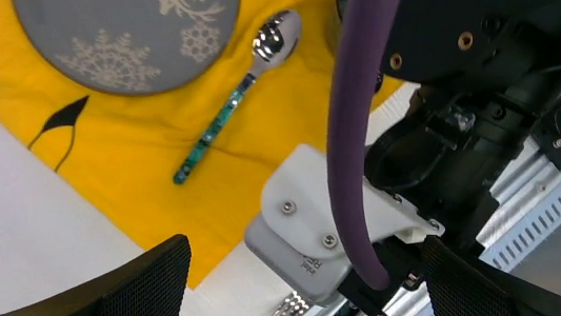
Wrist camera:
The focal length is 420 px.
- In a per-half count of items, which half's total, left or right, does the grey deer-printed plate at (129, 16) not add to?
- Right.
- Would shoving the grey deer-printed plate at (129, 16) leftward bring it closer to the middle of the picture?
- No.
